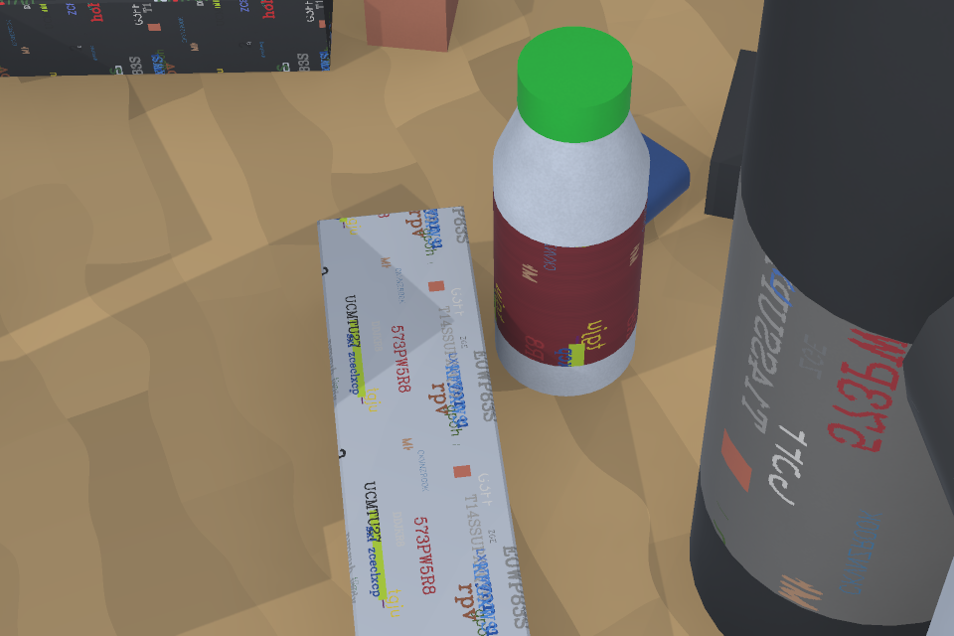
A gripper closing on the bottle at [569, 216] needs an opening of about 4.2 centimetres.
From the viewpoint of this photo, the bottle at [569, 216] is 52.0 centimetres away.
